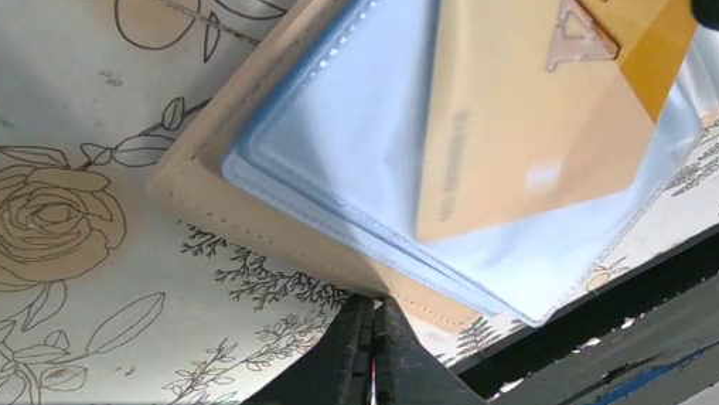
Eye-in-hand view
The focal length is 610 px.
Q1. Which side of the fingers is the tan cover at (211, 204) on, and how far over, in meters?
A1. 0.028 m left

